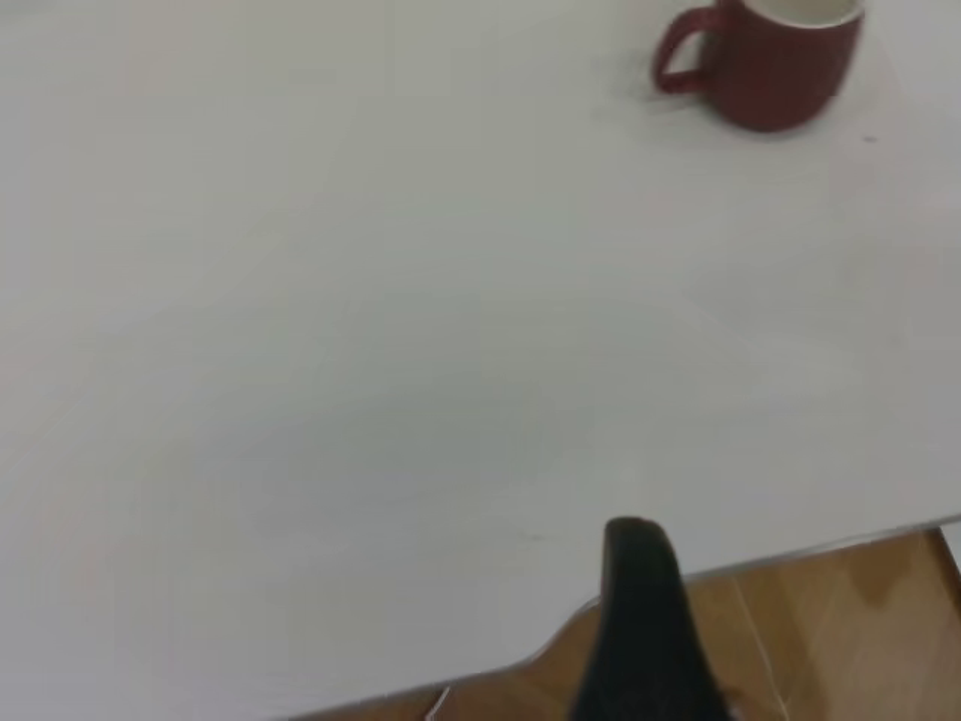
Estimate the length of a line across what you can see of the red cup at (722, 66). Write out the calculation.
True size: about 11.5 cm
Endpoints: (652, 66), (847, 66)
Size in the image = 847 - 652 = 195 px
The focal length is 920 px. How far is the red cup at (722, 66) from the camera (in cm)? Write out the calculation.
Distance = focal length * true size / size in the image = 920 * 11.5 / 195 = 54.3 cm
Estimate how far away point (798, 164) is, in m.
0.584
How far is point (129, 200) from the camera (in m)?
0.572
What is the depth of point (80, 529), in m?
0.484
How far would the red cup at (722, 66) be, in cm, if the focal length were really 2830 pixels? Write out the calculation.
Distance = focal length * true size / size in the image = 2830 * 11.5 / 195 = 166.9 cm
